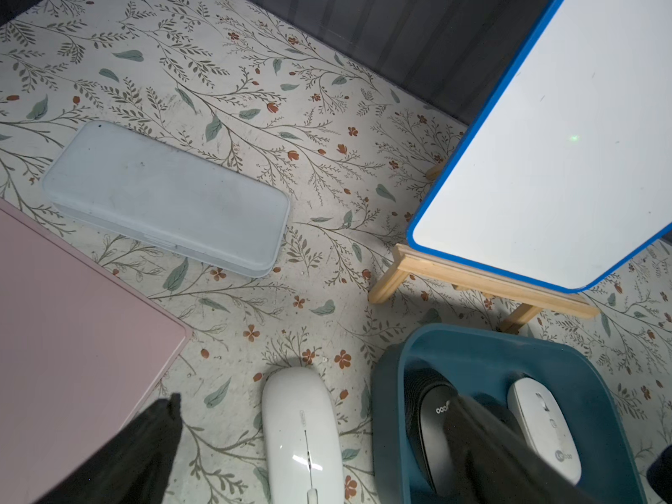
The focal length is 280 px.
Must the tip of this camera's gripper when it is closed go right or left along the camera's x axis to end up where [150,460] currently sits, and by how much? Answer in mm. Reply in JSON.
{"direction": "left", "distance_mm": 44}

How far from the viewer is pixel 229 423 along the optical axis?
22.4 cm

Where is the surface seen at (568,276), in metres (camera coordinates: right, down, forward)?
(0.223, 0.022, 0.298)

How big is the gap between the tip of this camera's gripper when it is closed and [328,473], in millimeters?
160

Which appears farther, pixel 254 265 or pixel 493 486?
pixel 254 265

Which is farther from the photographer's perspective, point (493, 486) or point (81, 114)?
point (81, 114)

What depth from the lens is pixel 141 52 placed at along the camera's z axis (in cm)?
32.3

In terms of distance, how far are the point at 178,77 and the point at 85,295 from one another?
10.40 inches

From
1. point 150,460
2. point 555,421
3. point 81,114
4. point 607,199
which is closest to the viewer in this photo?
point 150,460

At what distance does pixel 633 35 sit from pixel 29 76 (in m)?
0.490

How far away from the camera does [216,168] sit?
0.889 feet

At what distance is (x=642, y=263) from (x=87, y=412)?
824 millimetres

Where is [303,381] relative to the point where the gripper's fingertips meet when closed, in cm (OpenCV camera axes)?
(-1.9, 5.2, 14.2)

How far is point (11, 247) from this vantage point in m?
0.203

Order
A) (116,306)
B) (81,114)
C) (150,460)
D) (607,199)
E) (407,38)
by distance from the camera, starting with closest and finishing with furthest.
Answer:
(150,460) → (116,306) → (607,199) → (81,114) → (407,38)

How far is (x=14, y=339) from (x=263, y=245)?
0.195 m

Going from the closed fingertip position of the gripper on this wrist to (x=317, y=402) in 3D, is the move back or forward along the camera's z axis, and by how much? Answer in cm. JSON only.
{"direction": "forward", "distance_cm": 13.5}

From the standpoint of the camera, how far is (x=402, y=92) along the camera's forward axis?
0.496 m

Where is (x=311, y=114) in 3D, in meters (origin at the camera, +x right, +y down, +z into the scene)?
(-0.037, -0.181, 0.393)

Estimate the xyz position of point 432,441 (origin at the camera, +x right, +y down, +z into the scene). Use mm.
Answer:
(83, 156, 259)

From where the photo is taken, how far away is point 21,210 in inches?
8.56

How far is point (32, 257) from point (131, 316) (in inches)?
3.56

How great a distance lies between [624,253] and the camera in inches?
11.09

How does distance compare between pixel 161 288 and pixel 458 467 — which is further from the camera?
pixel 161 288

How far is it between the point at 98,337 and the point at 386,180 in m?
0.357

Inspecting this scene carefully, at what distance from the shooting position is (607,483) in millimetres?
295

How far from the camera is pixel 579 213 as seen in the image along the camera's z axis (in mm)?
250
